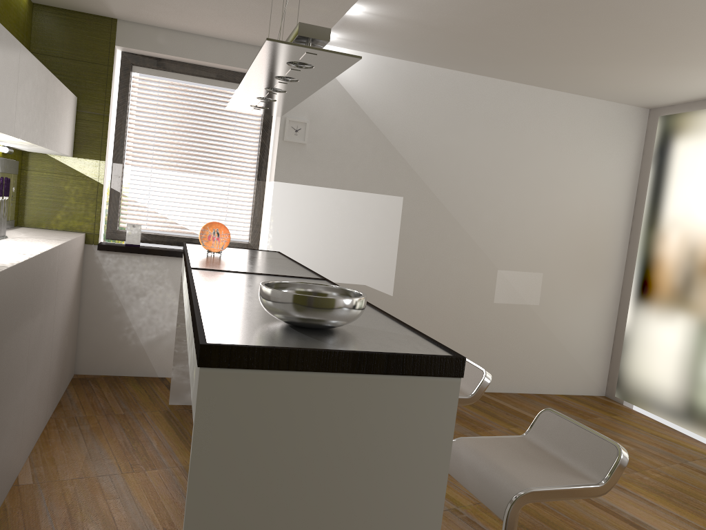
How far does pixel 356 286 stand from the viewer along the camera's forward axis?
510 centimetres

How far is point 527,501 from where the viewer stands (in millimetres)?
1748

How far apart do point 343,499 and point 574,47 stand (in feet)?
12.1

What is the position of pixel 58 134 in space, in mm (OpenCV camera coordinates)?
(-1876, -829, 3900)

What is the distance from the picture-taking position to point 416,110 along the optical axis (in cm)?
507

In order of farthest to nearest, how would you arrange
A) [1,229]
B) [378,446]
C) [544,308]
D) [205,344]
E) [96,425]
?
[544,308] > [96,425] > [1,229] > [378,446] > [205,344]

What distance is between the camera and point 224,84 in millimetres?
4900

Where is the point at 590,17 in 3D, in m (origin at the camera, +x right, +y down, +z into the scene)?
(1.38, -1.44, 3.56)

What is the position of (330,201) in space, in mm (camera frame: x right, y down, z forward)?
(-182, -517, 4958)

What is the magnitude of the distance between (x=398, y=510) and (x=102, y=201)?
3.80m

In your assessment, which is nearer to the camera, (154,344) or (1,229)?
(1,229)

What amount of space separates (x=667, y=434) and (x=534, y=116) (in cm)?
287

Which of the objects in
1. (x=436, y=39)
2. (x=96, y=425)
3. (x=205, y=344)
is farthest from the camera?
(x=436, y=39)

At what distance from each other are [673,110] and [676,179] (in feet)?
2.14

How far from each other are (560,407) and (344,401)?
438 cm

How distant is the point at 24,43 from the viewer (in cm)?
419

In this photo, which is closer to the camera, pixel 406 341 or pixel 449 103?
pixel 406 341

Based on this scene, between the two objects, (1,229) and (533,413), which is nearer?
(1,229)

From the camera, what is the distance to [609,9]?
134 inches

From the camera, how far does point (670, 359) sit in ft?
17.0

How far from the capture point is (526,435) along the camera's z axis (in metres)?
2.20

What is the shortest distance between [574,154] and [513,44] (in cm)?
167

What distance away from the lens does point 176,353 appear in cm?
422
